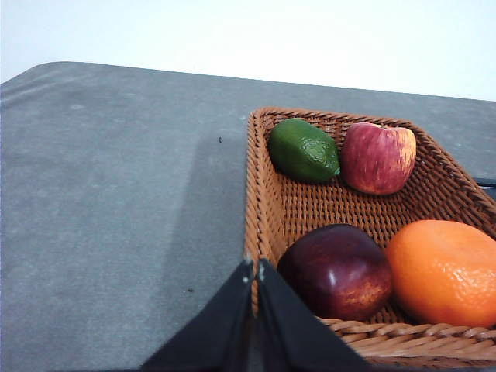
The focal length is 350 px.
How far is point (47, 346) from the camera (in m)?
0.212
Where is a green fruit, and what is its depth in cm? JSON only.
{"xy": [304, 149], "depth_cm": 34.8}
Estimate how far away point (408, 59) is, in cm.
68.9
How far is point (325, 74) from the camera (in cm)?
70.3
